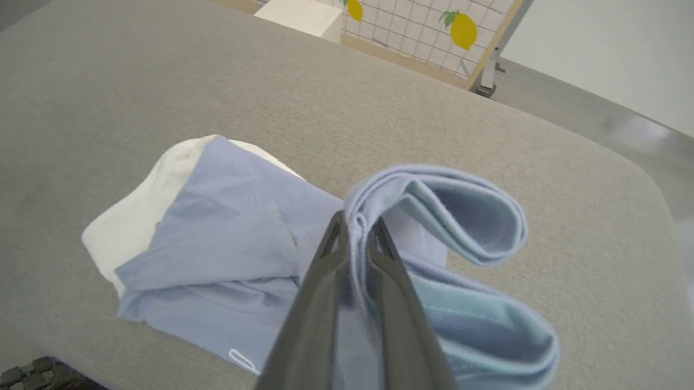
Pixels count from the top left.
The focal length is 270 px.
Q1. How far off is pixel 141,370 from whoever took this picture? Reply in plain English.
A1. From where the picture was taken, pixel 141,370 is about 21.9 centimeters away.

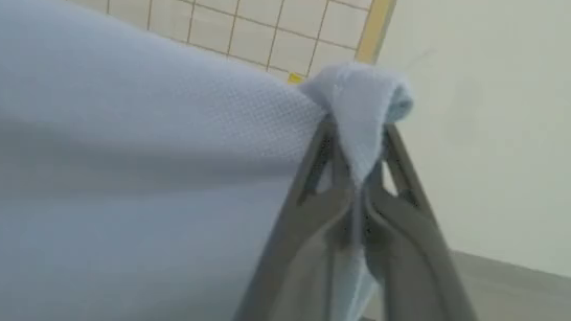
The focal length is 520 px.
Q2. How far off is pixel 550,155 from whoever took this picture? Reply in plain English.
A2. From where the picture was taken, pixel 550,155 is about 82.2 centimeters away.

